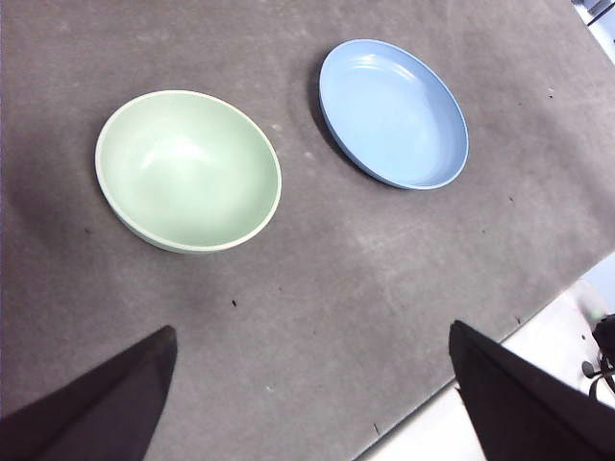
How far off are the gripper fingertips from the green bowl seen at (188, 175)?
11 inches

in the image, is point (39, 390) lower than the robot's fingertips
yes

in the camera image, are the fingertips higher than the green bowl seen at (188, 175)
no

